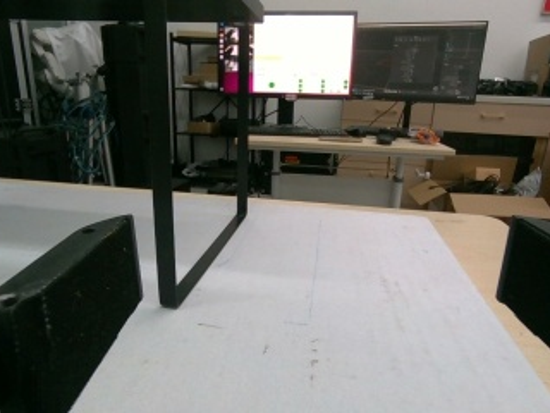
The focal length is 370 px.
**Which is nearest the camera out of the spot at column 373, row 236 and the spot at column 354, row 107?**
the spot at column 373, row 236

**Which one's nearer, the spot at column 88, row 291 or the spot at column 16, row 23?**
the spot at column 88, row 291

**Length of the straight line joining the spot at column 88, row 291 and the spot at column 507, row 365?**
0.22 m

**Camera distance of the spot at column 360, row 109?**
2.46 m

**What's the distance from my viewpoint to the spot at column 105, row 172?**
2.41 m

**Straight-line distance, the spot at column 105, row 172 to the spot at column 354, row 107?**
1.68 m

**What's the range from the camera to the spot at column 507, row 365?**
0.20 m

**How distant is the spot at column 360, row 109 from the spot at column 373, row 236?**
2.24 m

